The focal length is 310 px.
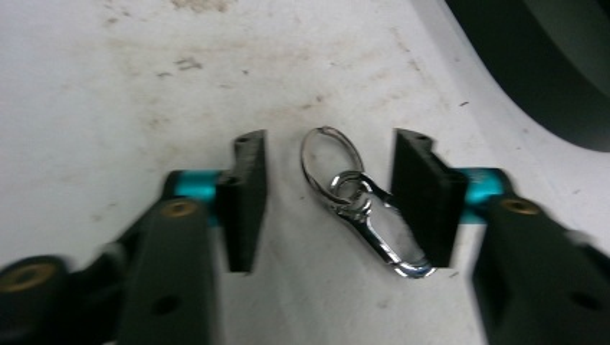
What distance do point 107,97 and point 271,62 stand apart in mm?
60

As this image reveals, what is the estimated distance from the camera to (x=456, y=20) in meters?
0.167

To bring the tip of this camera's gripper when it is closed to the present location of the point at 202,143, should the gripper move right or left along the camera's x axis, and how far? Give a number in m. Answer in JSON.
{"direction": "left", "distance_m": 0.044}

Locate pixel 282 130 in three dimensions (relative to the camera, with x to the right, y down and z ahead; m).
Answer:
(-0.008, -0.016, 0.117)

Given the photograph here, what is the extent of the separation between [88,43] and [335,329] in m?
0.127

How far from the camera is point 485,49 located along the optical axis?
0.159 m

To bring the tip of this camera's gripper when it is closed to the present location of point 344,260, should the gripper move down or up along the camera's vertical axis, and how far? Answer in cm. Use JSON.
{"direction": "down", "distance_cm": 2.4}

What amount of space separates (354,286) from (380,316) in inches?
0.52

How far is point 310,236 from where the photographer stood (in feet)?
0.351

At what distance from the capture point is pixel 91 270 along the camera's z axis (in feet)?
0.201

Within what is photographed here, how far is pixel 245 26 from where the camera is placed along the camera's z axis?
0.127 metres

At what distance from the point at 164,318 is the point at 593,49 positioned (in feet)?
0.882

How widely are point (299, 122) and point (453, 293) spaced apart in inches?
3.39

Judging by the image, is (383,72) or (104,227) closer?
(104,227)

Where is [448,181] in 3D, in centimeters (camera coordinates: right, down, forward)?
(3.4, 0.2, 7.5)

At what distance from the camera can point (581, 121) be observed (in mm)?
148

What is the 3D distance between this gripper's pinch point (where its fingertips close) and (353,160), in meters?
0.017

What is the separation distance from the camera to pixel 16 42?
100 millimetres

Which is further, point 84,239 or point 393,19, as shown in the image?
point 393,19

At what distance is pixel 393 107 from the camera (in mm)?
136

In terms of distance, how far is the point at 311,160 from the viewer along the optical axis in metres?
0.116

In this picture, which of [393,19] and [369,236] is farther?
[393,19]

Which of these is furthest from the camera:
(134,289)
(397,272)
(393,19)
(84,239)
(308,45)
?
(393,19)

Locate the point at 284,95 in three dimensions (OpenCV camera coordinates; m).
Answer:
(-0.008, -0.030, 0.122)

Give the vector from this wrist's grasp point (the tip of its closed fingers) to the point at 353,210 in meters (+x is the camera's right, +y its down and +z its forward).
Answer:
(0.009, 0.007, 0.001)

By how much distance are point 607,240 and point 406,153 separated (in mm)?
131

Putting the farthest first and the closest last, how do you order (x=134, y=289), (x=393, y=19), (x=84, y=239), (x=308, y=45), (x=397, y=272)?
1. (x=393, y=19)
2. (x=308, y=45)
3. (x=397, y=272)
4. (x=84, y=239)
5. (x=134, y=289)
